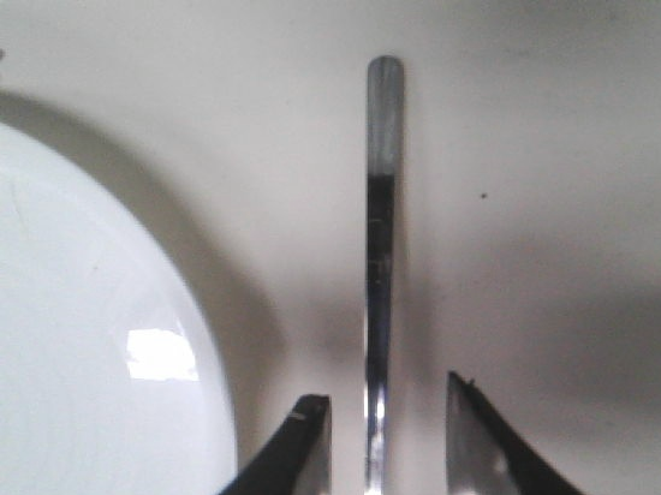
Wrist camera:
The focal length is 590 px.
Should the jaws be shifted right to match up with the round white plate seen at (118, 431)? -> No
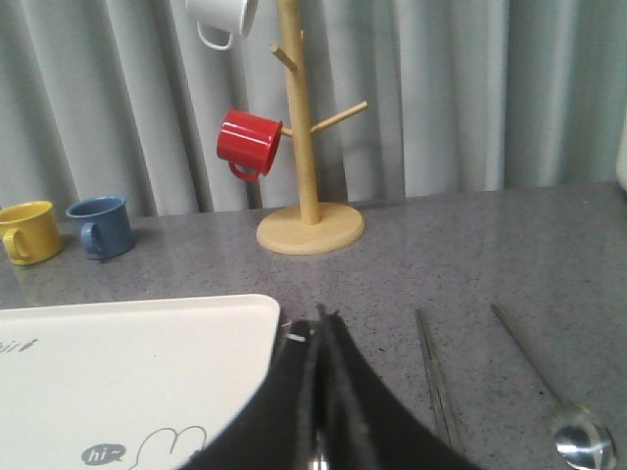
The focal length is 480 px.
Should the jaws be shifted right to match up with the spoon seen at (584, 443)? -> Yes
